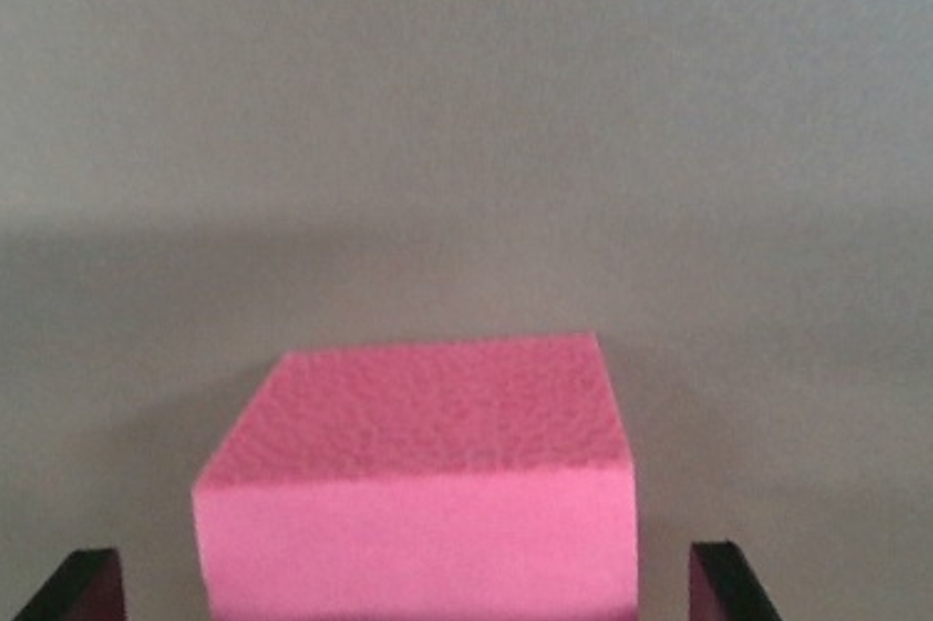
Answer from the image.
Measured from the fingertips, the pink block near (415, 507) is 39 mm away.
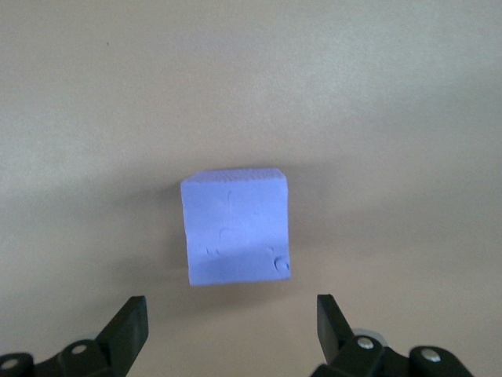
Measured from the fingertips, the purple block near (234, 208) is 50 mm away.
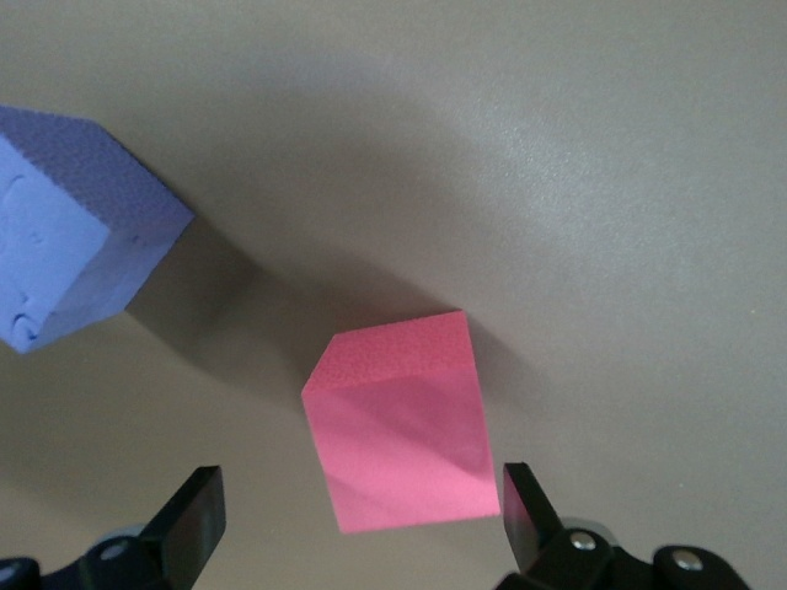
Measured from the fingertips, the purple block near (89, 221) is 122 mm away.
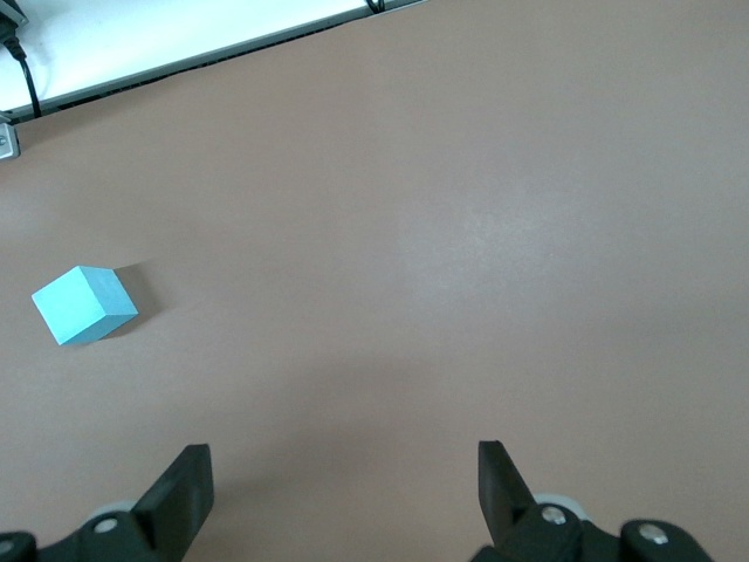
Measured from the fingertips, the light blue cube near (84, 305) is 401 mm away.
